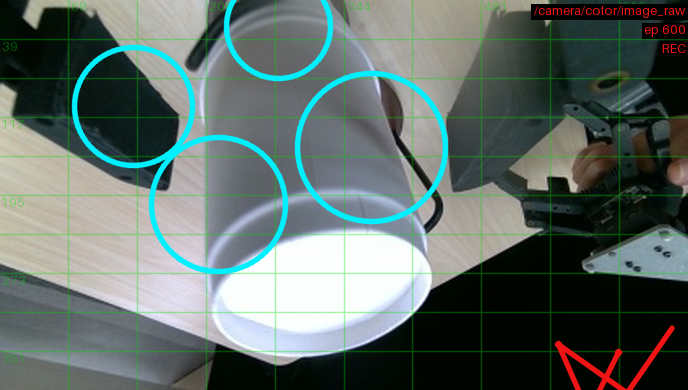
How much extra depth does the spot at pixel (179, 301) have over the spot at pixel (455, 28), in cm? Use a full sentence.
The distance from the camera to the spot at pixel (179, 301) exceeds that to the spot at pixel (455, 28) by 17.5 cm.
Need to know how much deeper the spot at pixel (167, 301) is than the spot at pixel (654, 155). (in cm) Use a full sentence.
From the viewpoint, the spot at pixel (167, 301) is farther than the spot at pixel (654, 155) by approximately 22.1 cm.
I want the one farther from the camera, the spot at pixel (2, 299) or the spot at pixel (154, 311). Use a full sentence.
Between the spot at pixel (2, 299) and the spot at pixel (154, 311), the object deeper in the scene is the spot at pixel (2, 299).
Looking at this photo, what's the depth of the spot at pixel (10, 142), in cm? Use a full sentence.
Measured from the camera, the spot at pixel (10, 142) is 30.0 cm away.
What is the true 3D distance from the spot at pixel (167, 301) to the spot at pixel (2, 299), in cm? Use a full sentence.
The distance from the spot at pixel (167, 301) to the spot at pixel (2, 299) is 142.0 cm.
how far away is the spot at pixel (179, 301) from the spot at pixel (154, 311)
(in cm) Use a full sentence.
As the crow flies, the spot at pixel (154, 311) to the spot at pixel (179, 301) is 4.0 cm.
